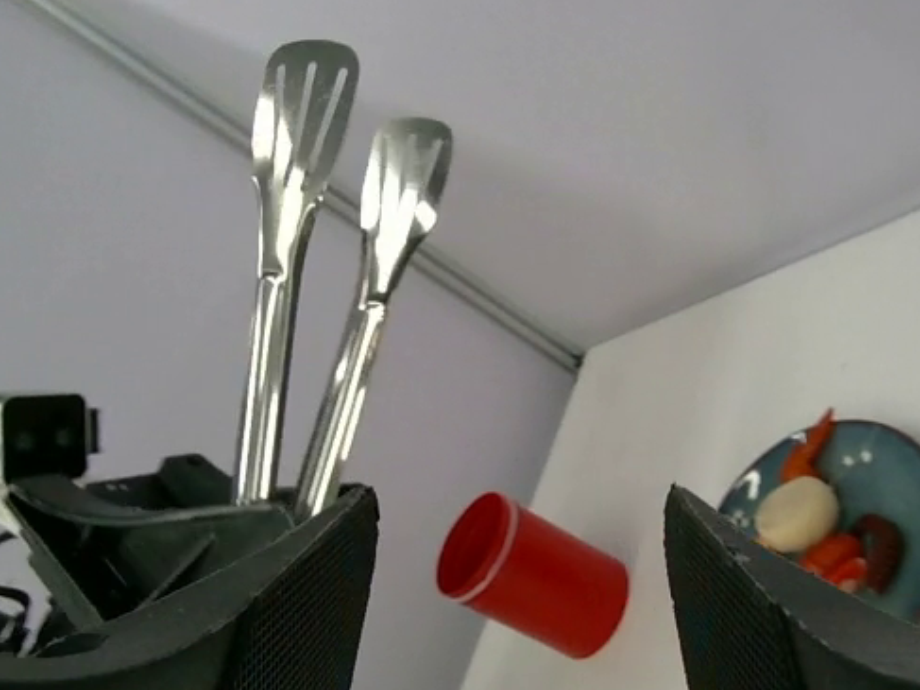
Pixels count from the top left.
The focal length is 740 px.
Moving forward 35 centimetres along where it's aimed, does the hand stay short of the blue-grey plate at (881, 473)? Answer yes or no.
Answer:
No.
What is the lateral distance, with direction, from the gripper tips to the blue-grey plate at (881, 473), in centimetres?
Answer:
Right 24.7 centimetres.
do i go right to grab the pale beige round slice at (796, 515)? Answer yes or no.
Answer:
Yes.
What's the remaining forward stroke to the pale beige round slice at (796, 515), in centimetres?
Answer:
~18.5 centimetres.
